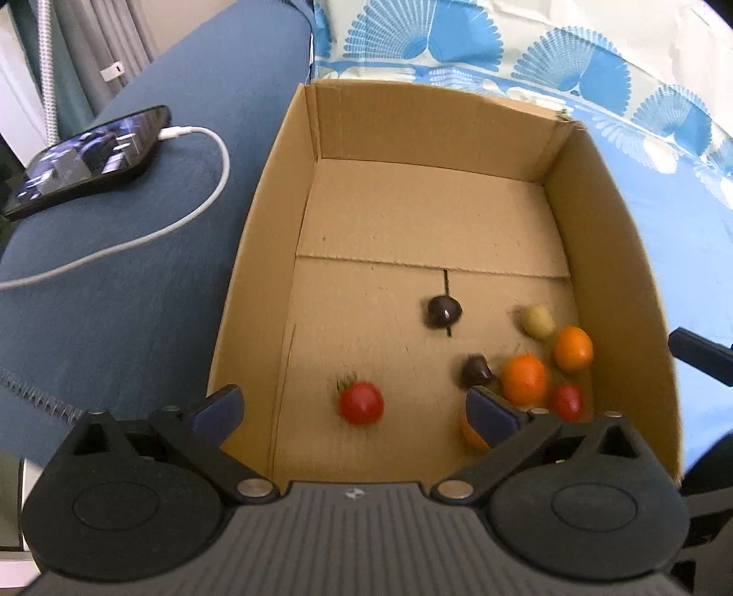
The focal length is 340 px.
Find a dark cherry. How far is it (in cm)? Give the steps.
Position in the image: (444, 309)
Endpoints: (427, 311), (462, 311)
Size in the image = 462 − 427 = 35 px
True size ≈ 2.8 cm
Depth = focal length × true size ÷ size in the image = 340 × 2.8 ÷ 35 = 27.2 cm
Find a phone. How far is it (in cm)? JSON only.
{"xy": [110, 154], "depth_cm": 16.9}
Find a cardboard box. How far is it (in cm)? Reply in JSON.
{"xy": [393, 191], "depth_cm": 33.1}
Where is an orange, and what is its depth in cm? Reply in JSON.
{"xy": [573, 346], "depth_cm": 23.4}
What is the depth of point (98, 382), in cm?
14.2
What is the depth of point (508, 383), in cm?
22.5
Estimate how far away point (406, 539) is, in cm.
4.7
